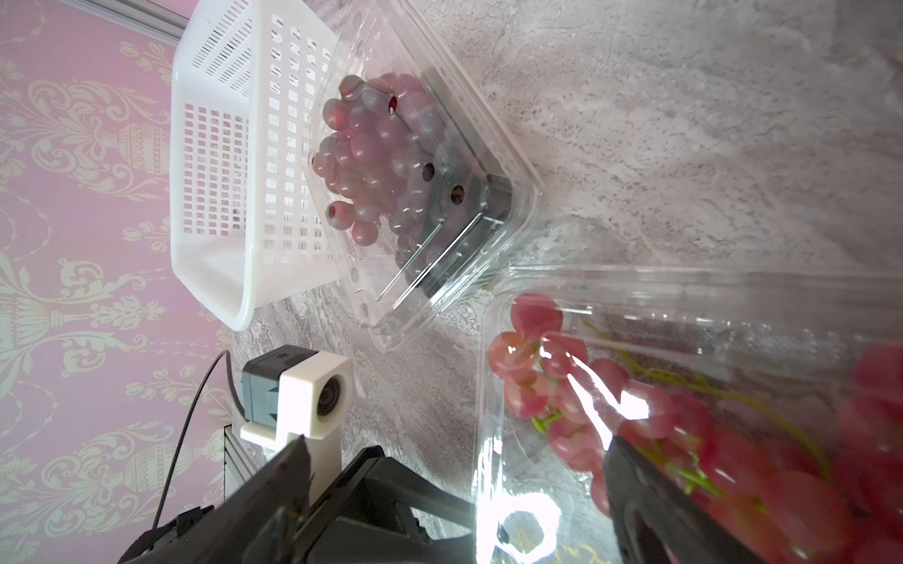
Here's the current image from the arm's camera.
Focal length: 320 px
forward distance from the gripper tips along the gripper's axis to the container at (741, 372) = 38 millimetres
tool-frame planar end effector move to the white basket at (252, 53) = Left by 133 millimetres, up by 117 millimetres
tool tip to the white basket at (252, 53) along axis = 183 millimetres
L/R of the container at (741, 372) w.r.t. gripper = Right
